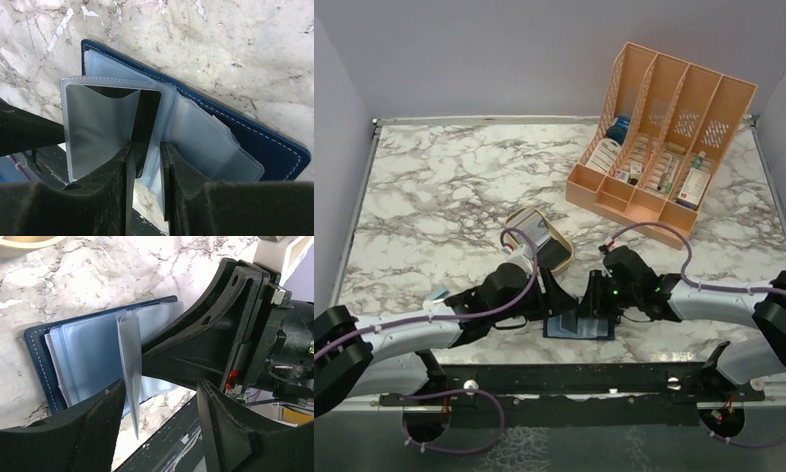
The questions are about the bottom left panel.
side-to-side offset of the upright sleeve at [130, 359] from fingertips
left: 2 centimetres
